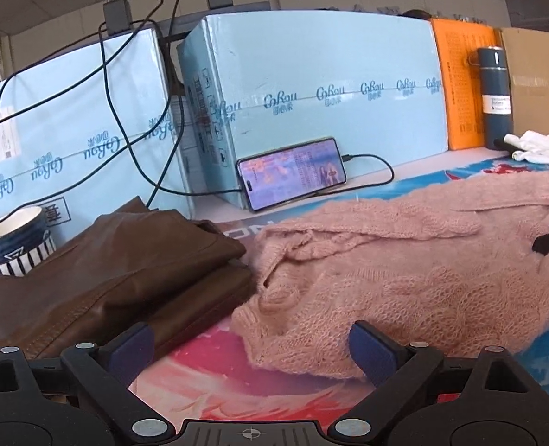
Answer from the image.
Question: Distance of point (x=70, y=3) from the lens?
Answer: I'd estimate 2816 mm.

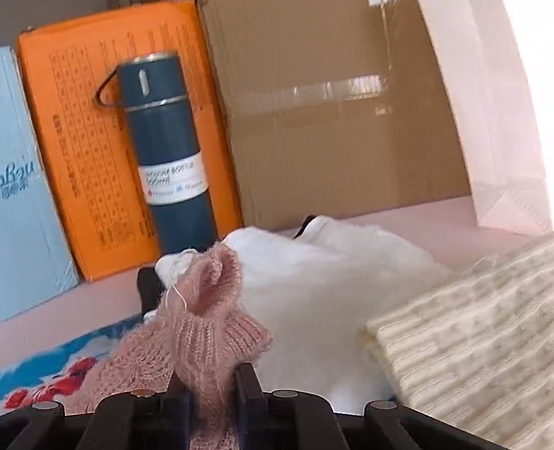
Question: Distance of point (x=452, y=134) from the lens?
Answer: I'd estimate 513 mm.

